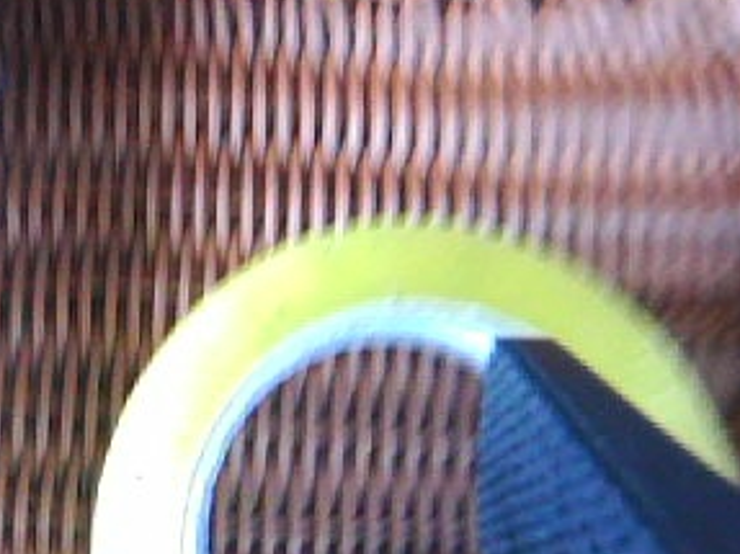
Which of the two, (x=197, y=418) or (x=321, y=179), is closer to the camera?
(x=197, y=418)

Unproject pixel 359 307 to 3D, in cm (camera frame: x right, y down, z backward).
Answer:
(-0.2, 0.6, -23.4)

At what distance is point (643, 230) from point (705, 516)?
210mm

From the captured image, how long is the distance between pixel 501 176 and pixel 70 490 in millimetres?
115

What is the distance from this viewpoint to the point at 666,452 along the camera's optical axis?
0.088 m

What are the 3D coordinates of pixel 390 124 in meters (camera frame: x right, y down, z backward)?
(0.005, -0.034, -0.284)

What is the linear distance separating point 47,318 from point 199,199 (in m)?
0.042

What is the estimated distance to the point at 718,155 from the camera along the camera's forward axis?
0.939 ft

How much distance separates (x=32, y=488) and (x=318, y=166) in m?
0.093

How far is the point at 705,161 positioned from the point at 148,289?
0.413ft

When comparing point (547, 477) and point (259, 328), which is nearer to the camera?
point (547, 477)

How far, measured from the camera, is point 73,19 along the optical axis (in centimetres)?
28.2

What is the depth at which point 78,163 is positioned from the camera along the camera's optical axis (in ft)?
0.915

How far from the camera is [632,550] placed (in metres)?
0.081

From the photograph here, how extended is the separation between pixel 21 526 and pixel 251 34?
118 millimetres

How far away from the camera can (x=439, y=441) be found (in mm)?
278

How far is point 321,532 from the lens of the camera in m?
0.277

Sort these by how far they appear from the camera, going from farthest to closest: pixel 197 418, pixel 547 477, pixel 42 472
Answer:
pixel 42 472 > pixel 197 418 > pixel 547 477

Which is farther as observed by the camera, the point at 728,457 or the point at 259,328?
the point at 728,457

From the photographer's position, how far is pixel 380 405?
11.00 inches

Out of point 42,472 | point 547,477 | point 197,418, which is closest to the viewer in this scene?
point 547,477

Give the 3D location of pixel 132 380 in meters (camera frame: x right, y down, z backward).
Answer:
(-0.052, 0.023, -0.278)

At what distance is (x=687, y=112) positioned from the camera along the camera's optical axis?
0.287m
